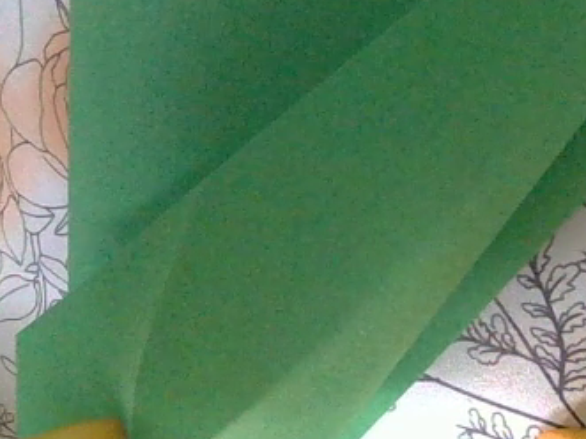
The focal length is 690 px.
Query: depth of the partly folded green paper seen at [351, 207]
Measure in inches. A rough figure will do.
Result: 3 in.
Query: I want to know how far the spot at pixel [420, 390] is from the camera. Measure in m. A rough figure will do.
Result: 0.09 m.
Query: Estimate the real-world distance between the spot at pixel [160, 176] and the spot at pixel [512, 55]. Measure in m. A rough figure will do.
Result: 0.05 m.
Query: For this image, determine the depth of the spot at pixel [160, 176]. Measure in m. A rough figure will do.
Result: 0.10 m.
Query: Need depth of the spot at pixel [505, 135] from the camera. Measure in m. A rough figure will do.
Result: 0.07 m.
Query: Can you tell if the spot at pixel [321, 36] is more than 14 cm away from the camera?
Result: No.
